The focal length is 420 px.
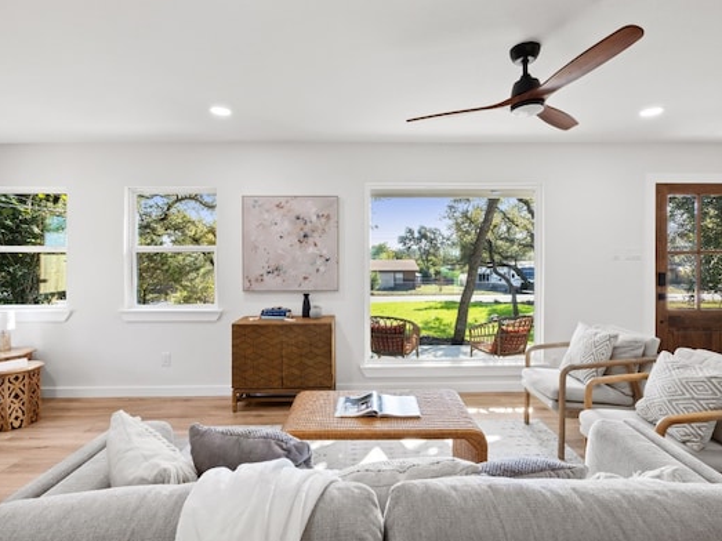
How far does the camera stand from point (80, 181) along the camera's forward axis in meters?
4.07

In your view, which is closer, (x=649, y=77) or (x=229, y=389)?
(x=649, y=77)

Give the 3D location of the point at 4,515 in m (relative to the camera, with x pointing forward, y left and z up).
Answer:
(0.81, 0.67, -0.46)

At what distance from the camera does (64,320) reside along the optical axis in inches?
159

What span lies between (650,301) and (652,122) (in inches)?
66.0

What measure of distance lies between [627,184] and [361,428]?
3565 mm

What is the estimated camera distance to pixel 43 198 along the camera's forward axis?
4194mm

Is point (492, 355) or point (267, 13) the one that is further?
point (492, 355)

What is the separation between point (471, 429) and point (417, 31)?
2018mm

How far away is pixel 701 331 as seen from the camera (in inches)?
157

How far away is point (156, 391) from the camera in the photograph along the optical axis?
4042 millimetres

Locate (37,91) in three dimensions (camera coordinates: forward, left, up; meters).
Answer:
(2.85, 2.13, 1.18)

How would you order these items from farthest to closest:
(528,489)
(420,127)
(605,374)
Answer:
(420,127) > (605,374) > (528,489)

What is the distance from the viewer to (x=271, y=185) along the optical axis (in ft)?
13.3

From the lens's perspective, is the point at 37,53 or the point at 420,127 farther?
the point at 420,127

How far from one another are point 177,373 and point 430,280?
261cm

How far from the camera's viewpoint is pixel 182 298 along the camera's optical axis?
420cm

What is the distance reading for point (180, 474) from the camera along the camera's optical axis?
1093 millimetres

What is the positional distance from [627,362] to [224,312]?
11.0ft

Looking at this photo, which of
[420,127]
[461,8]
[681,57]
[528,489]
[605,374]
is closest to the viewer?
[528,489]

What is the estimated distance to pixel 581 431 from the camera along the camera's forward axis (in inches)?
94.1

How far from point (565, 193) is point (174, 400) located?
4.17 metres

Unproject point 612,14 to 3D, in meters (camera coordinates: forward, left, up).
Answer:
(1.92, -1.16, 1.18)
